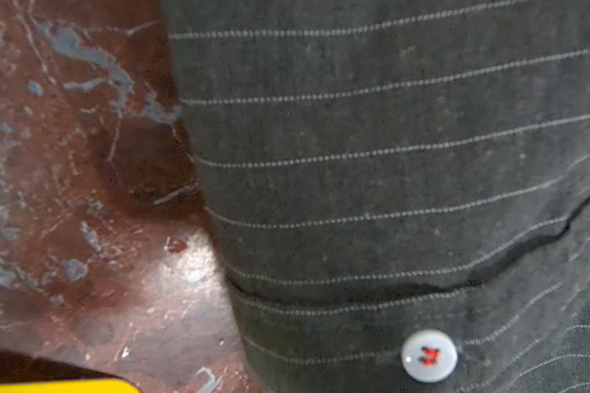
<question>Relative to the photo, should the striped shirt @ (428, 74) be pushed down or up so it arrives at the white button?</question>
<answer>down</answer>
<question>From what you can see, is the white button narrow enough to fit between fingers opened to 3 centimeters?</question>
<answer>yes</answer>
